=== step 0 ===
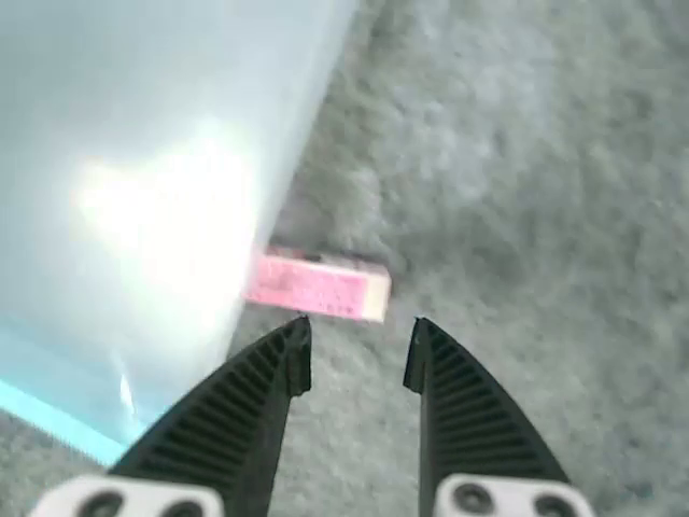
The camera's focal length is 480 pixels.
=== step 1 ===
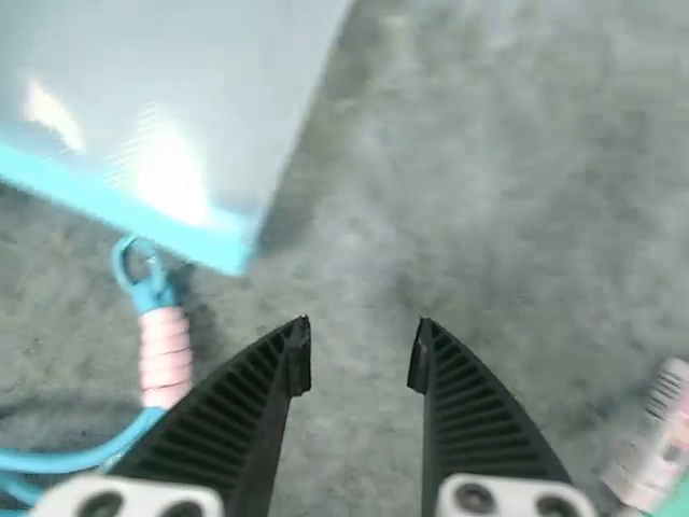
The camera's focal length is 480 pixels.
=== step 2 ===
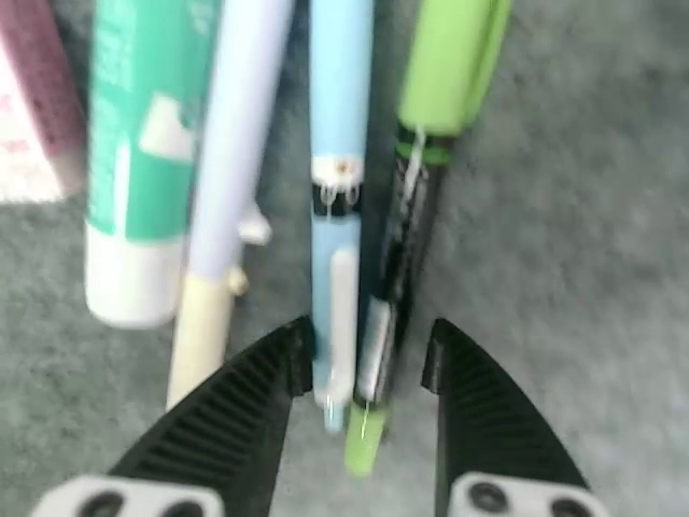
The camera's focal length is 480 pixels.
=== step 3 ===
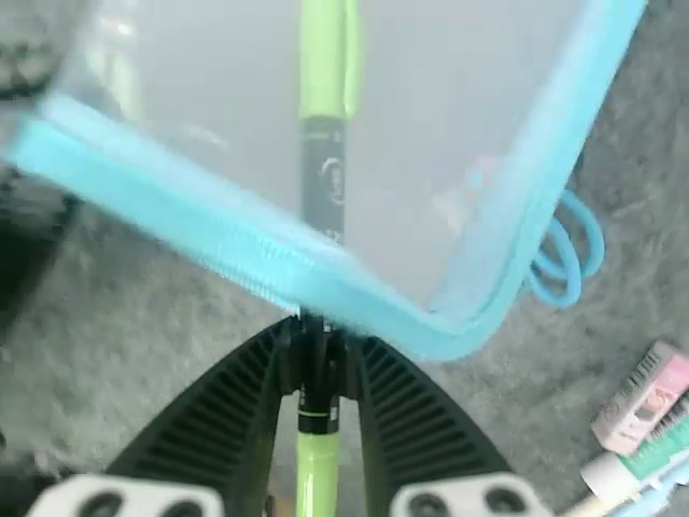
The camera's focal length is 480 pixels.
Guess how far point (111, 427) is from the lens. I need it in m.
around 0.261 m
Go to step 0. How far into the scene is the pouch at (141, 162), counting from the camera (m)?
around 0.159 m
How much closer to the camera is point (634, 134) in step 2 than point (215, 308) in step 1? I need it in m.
0.074 m
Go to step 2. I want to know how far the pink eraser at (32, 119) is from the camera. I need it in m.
around 0.096 m
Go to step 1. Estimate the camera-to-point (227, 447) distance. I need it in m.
around 0.088 m
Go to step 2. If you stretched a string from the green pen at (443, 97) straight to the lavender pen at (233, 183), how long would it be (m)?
around 0.048 m
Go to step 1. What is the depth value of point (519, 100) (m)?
around 0.172 m
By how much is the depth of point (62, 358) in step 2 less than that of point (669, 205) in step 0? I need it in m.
0.026 m
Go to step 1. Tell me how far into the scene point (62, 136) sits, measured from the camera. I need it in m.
around 0.162 m
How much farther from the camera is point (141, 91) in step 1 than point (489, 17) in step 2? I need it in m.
0.069 m
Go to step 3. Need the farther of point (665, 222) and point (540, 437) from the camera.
point (540, 437)
